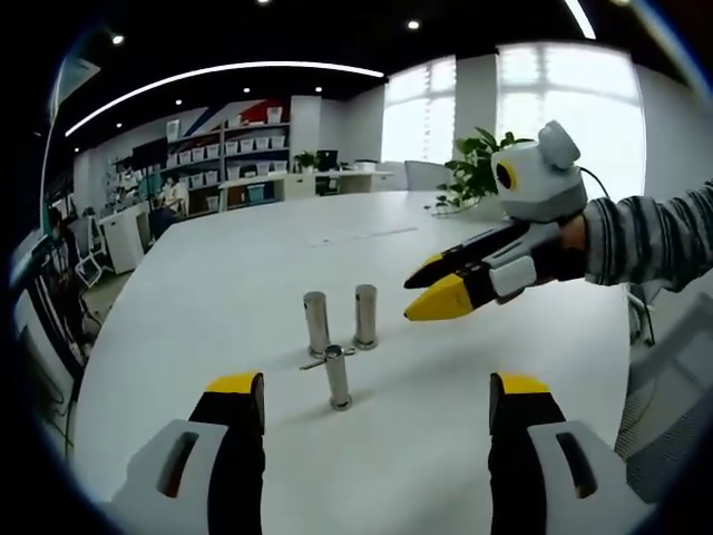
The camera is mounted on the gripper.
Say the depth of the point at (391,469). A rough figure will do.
Roughly 12 cm.

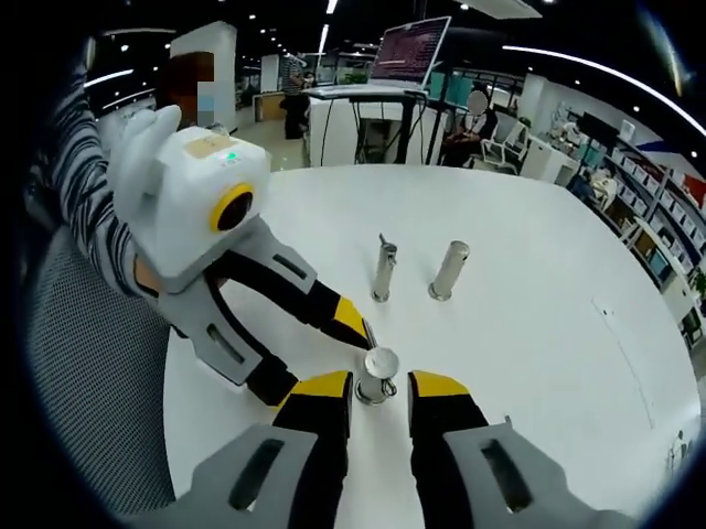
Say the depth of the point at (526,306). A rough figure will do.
Roughly 23 cm.

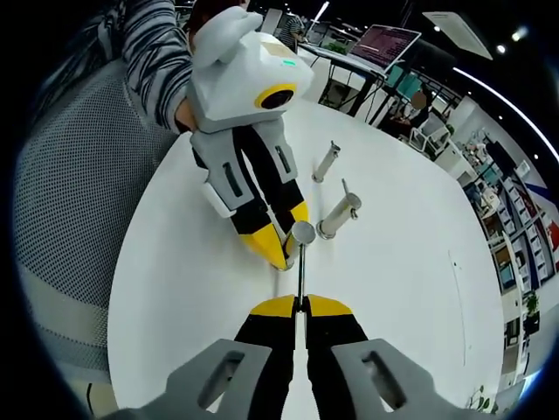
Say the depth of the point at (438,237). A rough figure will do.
Roughly 32 cm.

